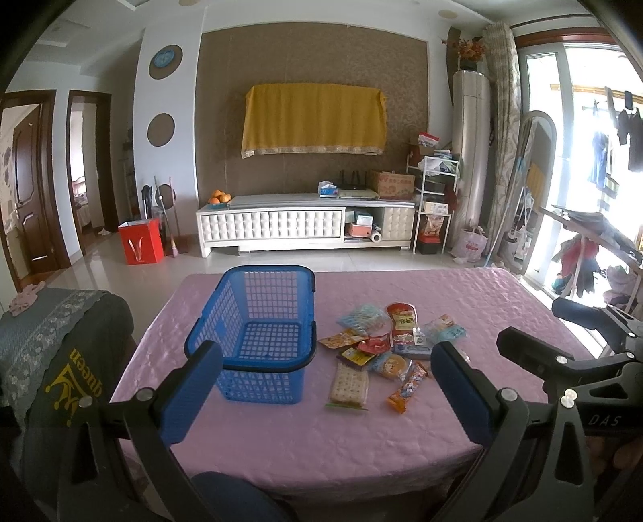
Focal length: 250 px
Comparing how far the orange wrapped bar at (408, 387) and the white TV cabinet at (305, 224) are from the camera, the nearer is the orange wrapped bar.
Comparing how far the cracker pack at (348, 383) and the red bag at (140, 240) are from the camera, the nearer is the cracker pack.
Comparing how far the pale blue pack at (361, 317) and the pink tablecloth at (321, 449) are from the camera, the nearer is the pink tablecloth.
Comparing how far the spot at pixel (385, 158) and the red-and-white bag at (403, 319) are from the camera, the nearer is the red-and-white bag at (403, 319).
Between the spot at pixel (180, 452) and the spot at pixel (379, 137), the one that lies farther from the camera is the spot at pixel (379, 137).
